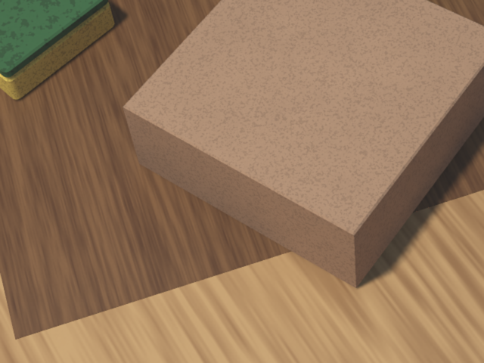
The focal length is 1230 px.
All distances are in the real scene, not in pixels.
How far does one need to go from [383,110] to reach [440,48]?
4.2 cm

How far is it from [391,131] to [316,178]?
3.8 cm

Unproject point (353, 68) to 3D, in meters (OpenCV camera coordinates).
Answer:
(0.048, -0.049, 0.536)

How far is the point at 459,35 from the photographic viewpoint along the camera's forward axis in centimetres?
54.0

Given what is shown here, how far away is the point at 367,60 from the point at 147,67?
0.402 ft

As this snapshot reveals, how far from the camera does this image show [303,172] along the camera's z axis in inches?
20.01

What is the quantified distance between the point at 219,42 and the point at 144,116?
5.0cm

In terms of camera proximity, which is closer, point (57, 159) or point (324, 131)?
point (324, 131)

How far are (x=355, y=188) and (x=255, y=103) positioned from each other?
0.061m

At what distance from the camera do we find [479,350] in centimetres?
50.7

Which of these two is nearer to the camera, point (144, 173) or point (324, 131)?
point (324, 131)

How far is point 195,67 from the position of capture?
1.786ft

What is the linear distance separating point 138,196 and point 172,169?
0.023 m

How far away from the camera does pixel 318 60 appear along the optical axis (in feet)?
1.771

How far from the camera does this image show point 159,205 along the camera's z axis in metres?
0.561

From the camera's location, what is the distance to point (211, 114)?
529 mm

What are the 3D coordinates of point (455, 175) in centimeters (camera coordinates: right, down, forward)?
(9.6, -0.3, 55.4)

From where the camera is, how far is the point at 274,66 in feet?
1.773

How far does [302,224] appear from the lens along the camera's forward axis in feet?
1.683

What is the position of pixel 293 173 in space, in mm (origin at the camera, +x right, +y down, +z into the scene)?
(21, -3, 508)
